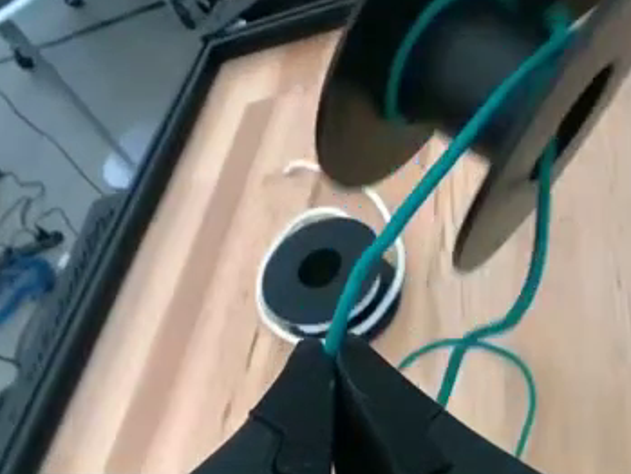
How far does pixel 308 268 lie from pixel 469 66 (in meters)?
0.203

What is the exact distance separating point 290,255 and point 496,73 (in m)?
0.213

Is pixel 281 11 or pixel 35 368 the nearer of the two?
pixel 35 368

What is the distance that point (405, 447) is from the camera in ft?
0.211

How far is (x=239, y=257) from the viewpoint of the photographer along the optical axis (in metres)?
0.390

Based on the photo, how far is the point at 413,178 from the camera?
14.64 inches

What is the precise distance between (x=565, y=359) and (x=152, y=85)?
90.08 inches

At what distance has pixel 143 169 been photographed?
1.548ft

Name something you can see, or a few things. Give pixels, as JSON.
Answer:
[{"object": "cord", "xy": [532, 283]}, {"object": "single teal strand", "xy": [340, 317]}]

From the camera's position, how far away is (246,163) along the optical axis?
0.452 m

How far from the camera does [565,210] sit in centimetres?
31.3

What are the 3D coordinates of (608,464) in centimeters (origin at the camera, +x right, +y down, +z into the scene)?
(11.5, 8.9, 23.2)

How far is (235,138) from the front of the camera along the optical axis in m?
0.480

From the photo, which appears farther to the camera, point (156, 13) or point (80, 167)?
point (156, 13)

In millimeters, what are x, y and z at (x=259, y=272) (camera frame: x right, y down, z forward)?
(-34, 21, 348)

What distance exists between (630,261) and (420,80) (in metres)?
0.199

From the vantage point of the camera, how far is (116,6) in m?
3.065

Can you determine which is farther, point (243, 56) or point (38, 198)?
point (38, 198)
